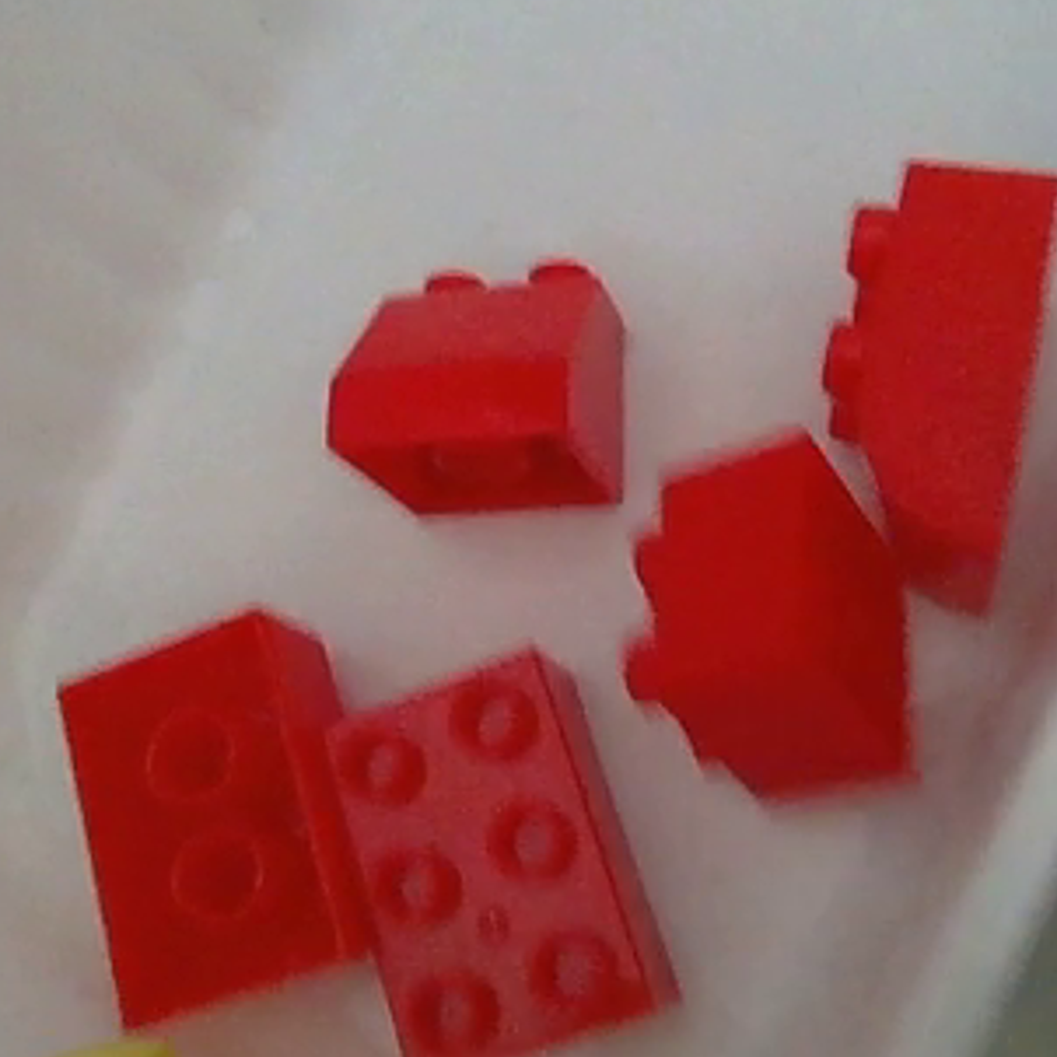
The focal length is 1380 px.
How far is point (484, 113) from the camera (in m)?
0.218
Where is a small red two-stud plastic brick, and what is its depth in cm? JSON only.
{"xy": [775, 656], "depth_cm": 15.2}
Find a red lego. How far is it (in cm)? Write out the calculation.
Position in the image: (519, 946)
Endpoints: (427, 692), (548, 1047)
Size in pixels = sqrt((548 - 427)^2 + (1047 - 692)^2) = 375 px
Actual size: about 4.5 cm
Distance from the camera = focal length * actual size / size in pixels = 1380 * 4.5 / 375 = 16.6 cm
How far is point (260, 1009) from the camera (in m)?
0.189
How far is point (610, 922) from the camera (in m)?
0.164
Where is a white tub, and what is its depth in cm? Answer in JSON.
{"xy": [260, 36], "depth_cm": 21.4}
